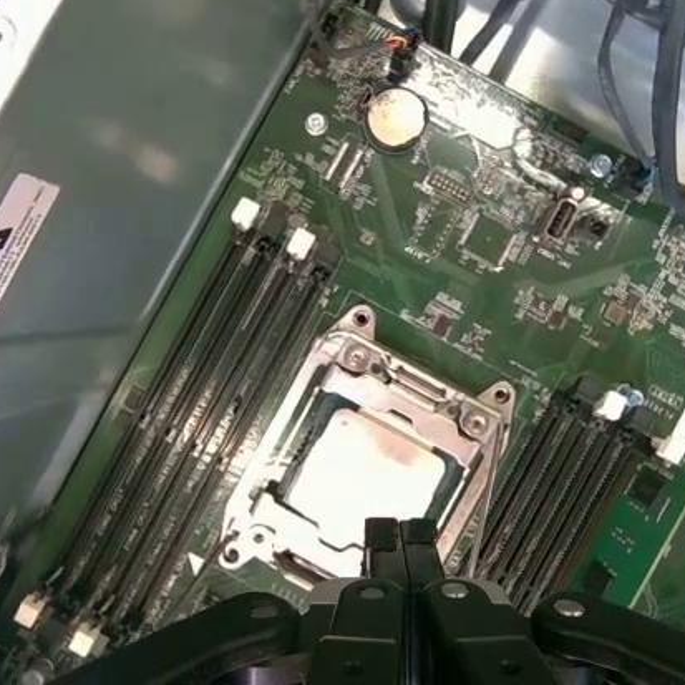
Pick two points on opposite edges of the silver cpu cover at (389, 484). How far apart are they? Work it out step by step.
True size ≈ 7.6 cm
Opposite edges: (271, 423), (467, 525)
Size in the image = √((467 − 271)² + (525 − 423)²) = 221 px
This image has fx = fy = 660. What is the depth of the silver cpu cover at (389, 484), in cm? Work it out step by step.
Depth = focal length × true size / size in the image = 660 × 7.6 / 221 = 22.7 cm
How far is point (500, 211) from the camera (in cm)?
23.1
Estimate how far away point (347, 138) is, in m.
0.230
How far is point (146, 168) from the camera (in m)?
0.162
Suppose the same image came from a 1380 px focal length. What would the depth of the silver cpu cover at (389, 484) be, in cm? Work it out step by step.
Depth = focal length × true size / size in the image = 1380 × 7.6 / 221 = 47.5 cm
